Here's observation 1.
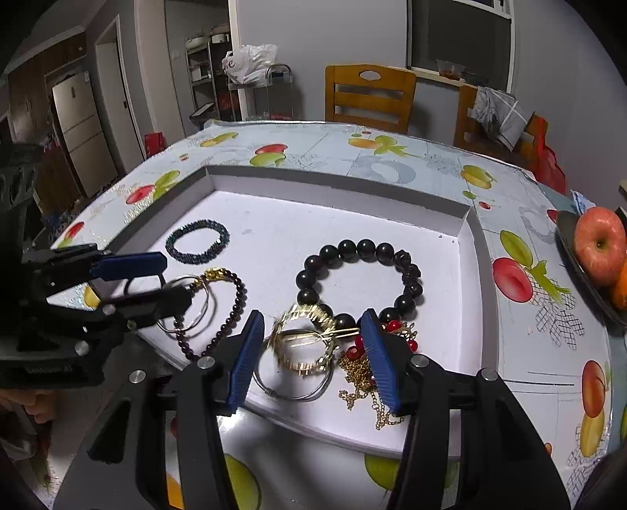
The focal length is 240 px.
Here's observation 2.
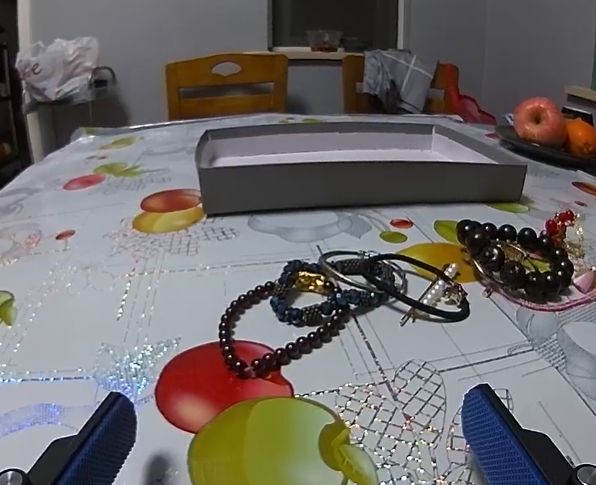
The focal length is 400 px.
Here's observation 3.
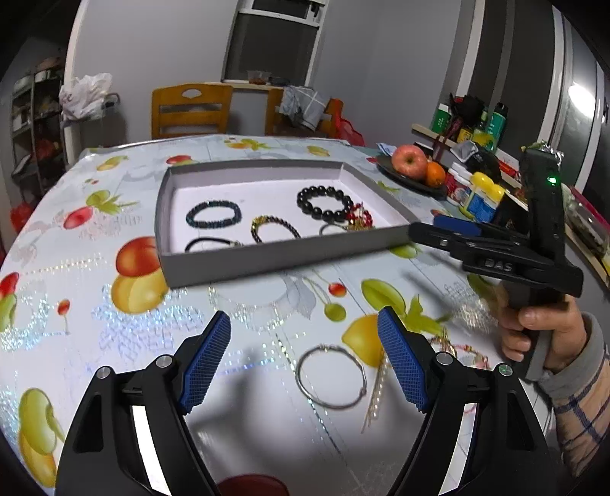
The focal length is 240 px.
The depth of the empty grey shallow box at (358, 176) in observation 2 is 30.6 centimetres.
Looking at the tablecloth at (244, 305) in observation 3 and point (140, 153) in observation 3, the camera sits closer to the tablecloth at (244, 305) in observation 3.
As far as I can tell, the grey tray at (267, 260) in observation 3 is 19.5 centimetres from the camera.
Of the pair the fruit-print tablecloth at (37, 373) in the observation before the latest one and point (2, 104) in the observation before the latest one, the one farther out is point (2, 104) in the observation before the latest one.
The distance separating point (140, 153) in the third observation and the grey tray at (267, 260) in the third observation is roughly 44.1 centimetres.
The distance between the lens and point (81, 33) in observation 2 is 120.8 centimetres.
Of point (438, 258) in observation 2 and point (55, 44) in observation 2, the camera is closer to point (438, 258) in observation 2.
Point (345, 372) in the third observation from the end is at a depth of 12.6 centimetres.
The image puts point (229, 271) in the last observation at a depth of 18.5 centimetres.
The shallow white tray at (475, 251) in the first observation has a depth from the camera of 15.3 centimetres.
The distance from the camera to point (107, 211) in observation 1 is 28.3 centimetres.
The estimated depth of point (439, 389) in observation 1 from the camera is 6.0 centimetres.
